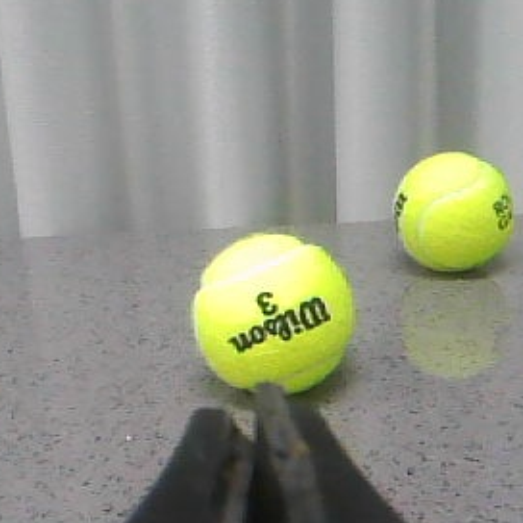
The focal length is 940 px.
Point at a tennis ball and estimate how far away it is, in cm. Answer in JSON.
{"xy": [275, 300], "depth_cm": 37.1}
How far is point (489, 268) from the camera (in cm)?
55.3
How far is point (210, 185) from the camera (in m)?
0.665
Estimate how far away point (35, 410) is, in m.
0.406
